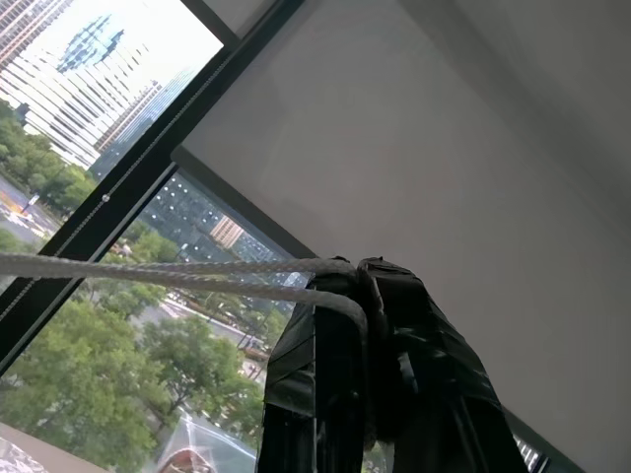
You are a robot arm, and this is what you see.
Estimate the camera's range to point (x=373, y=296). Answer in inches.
2.8 inches

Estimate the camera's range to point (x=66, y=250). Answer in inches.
21.7 inches

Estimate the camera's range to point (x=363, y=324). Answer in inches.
2.7 inches

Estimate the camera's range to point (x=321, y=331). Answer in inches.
2.5 inches

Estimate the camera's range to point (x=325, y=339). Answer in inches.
2.4 inches

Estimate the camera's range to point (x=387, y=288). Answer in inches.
2.8 inches

